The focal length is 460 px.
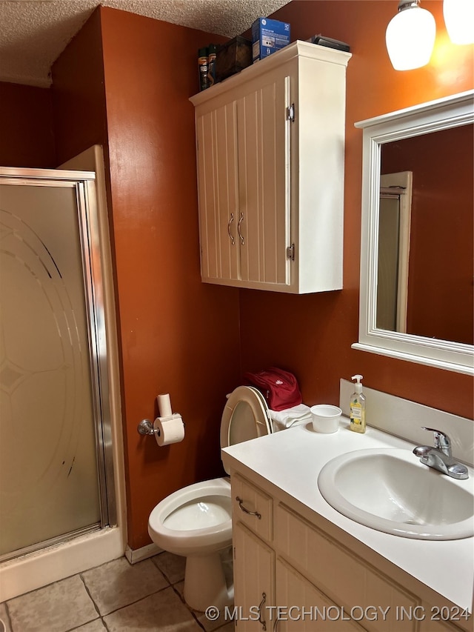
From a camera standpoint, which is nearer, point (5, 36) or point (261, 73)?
point (261, 73)

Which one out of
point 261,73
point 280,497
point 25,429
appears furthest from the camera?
point 25,429

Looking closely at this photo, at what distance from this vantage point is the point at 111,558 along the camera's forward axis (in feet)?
7.24

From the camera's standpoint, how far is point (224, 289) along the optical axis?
2354 mm

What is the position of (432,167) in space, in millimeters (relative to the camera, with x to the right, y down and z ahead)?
(597, -453, 1418)

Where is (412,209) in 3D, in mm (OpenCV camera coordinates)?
(566, -343, 1489)

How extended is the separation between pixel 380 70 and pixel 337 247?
598mm

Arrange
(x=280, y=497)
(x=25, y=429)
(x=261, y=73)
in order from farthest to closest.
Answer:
1. (x=25, y=429)
2. (x=261, y=73)
3. (x=280, y=497)

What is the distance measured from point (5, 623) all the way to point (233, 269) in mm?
1711

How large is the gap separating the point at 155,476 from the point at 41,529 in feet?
1.77

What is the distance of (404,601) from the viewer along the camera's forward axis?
989mm

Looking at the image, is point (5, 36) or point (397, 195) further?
point (5, 36)

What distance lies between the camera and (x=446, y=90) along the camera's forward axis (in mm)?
1356

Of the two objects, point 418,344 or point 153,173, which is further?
point 153,173

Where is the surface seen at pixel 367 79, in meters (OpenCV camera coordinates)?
(0.44, -0.80, 1.58)

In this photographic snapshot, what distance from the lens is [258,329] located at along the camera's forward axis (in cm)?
230

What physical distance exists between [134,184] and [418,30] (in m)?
1.22

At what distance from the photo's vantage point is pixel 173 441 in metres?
2.12

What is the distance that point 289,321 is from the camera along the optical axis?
2.07 meters

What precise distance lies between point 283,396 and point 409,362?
0.60m

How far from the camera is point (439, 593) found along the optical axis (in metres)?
0.91

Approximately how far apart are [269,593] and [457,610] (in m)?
0.69

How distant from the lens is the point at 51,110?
263 cm
